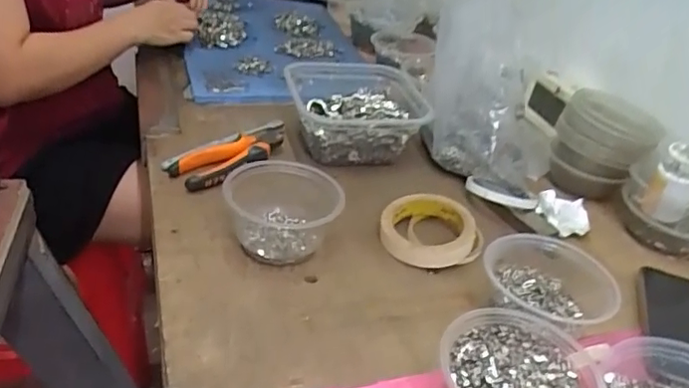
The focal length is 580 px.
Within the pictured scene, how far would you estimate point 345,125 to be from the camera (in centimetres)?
68.3

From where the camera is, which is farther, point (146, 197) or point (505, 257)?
point (146, 197)

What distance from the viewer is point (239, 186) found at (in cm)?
59.1

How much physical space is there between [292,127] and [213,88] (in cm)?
13.0

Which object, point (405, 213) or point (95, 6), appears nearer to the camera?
point (405, 213)

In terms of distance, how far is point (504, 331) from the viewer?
44.2 centimetres

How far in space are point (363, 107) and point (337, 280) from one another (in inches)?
10.20

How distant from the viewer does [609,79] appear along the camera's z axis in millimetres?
864

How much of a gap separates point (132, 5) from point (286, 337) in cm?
77.5

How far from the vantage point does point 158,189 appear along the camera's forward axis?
2.088ft

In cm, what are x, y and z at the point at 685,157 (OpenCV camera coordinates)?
(36.2, -3.9, 61.3)

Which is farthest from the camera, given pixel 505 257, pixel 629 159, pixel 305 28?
pixel 305 28

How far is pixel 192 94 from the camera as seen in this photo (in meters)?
0.805

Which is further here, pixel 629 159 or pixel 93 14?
pixel 93 14

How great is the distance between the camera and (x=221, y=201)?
2.009 ft

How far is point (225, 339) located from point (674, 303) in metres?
0.511

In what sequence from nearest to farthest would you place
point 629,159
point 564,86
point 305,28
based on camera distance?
1. point 629,159
2. point 564,86
3. point 305,28

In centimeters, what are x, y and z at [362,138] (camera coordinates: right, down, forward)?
(2.2, -6.7, 70.1)

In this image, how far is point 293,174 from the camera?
23.45 inches

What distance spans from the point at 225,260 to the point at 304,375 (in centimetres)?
14.7

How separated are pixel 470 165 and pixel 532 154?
0.105 metres

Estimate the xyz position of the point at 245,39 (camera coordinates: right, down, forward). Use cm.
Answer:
(-17.7, -27.7, 103.2)

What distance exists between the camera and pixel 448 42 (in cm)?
69.7
